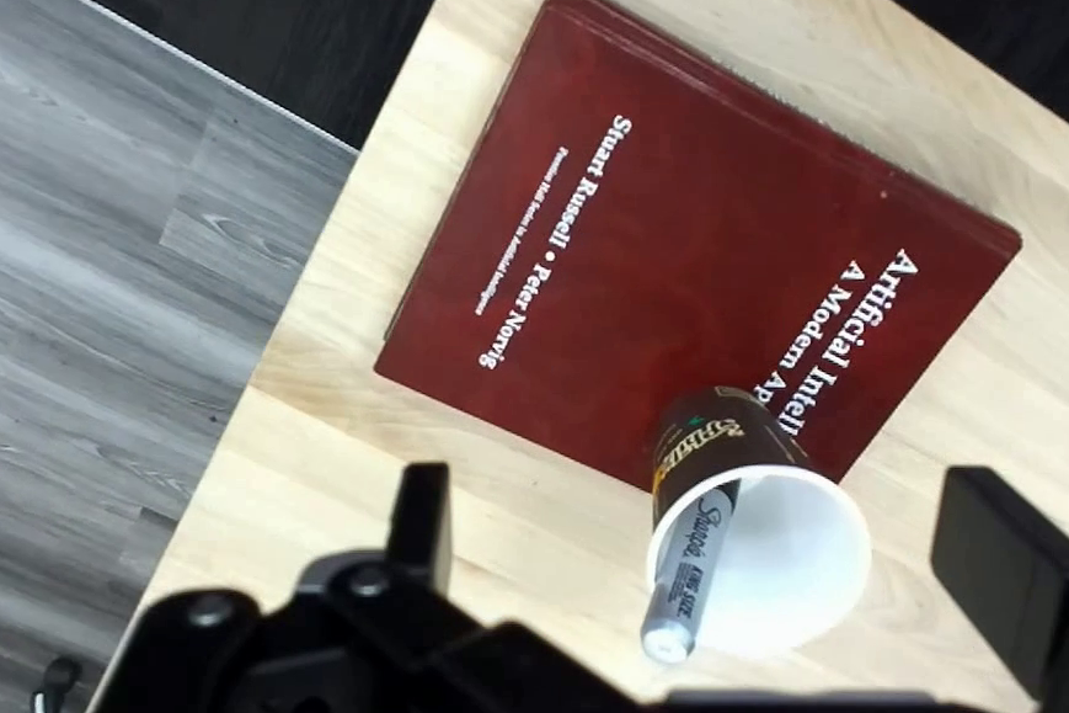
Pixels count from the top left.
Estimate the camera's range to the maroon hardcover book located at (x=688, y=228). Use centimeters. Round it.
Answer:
41cm.
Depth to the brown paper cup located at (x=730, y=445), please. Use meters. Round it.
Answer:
0.37m.
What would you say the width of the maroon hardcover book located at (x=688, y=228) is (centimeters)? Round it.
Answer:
24cm.
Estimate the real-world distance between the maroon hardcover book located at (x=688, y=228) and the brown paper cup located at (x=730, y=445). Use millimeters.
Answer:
105mm.
